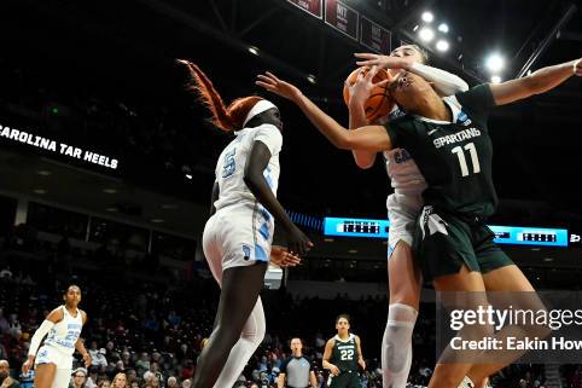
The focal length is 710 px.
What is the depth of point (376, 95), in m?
3.861
